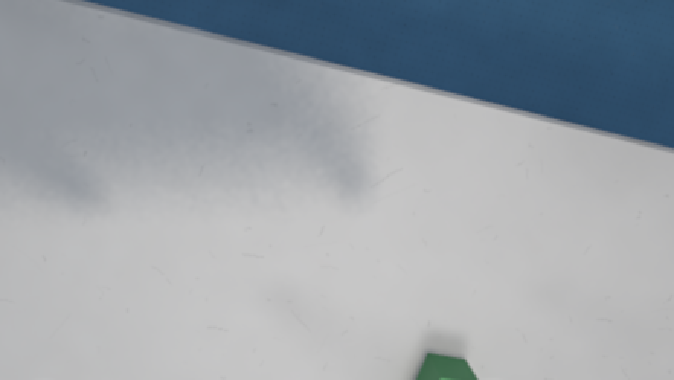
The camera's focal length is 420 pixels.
Range to the spot at pixel x=459, y=148 (millimetres)? Just the number. 198
From this vantage point, how far off is the spot at pixel x=110, y=205 (millimetres)? Just the number. 183
camera to the spot at pixel x=414, y=305 distance pls
Measure in millimetres. Just the number. 220
distance camera the spot at pixel x=532, y=249
Measure in millimetres. Just the number. 219
If I drew a straight line from the spot at pixel x=410, y=319 to the spot at pixel x=532, y=249, how long would it be (millimetres)? Just the number. 71
From the camera, how far is the spot at pixel x=410, y=319 (millimetres)? Just the number. 222
